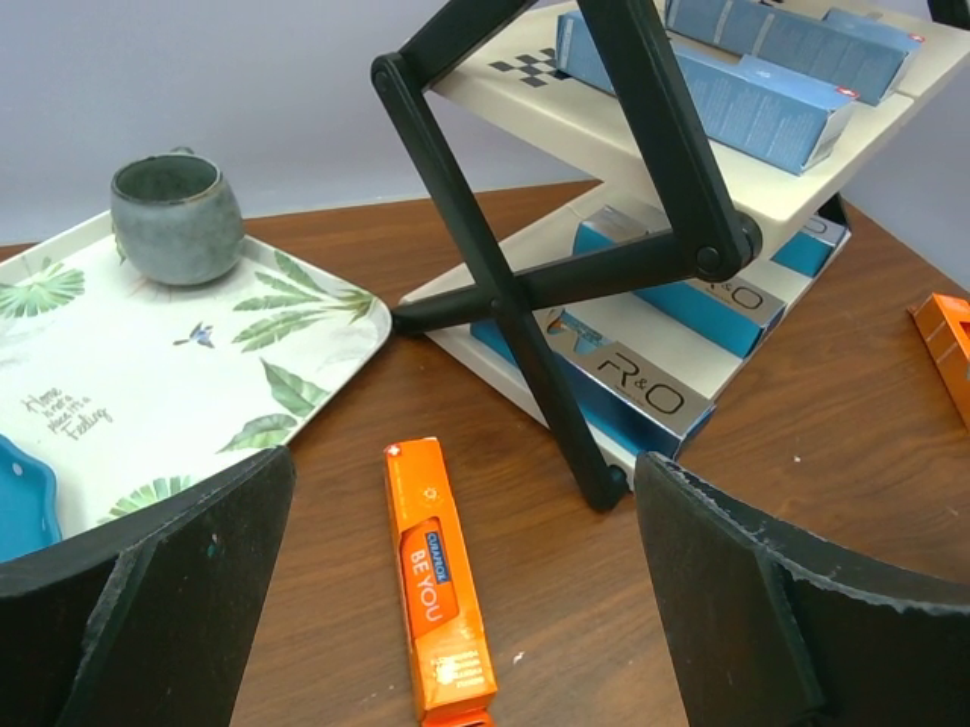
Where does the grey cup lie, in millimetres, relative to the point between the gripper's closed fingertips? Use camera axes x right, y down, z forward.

(-233, -138, 296)

